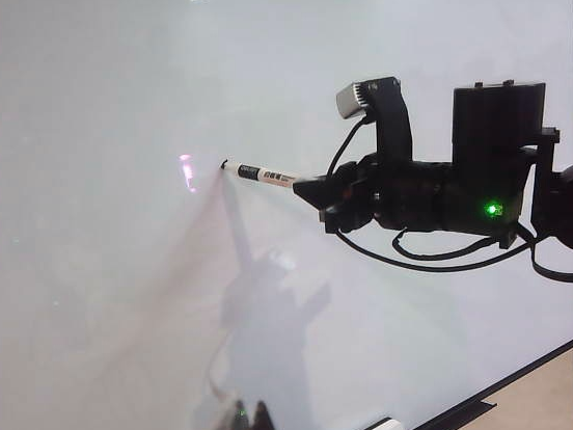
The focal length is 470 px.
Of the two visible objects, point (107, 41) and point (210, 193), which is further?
point (210, 193)

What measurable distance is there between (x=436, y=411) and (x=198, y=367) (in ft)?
1.363

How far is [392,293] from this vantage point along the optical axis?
26.77 inches

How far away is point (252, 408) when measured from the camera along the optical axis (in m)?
0.604

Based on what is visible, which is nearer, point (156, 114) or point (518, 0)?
point (156, 114)

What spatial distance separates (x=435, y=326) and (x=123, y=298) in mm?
467

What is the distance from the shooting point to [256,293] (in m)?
0.585

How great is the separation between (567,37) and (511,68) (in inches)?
5.43

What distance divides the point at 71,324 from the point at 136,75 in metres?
0.268

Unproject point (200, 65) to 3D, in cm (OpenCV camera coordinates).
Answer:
(-9.3, -16.1, 51.9)

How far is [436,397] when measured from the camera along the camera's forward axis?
0.746 meters

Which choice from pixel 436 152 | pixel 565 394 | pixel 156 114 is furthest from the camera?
pixel 565 394

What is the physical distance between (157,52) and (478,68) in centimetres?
45.8

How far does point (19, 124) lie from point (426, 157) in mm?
502

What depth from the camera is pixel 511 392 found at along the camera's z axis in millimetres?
1769

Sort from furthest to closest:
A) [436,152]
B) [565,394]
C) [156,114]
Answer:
[565,394] > [436,152] > [156,114]

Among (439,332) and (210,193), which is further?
(439,332)

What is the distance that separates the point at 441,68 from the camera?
663 mm

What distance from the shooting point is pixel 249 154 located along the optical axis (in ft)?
1.828

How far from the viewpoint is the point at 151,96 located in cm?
50.1

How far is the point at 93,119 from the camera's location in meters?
0.482

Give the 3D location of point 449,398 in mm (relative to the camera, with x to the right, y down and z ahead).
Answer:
(267, 299, 760)

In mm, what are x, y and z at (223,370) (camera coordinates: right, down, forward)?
(-78, 192, 580)
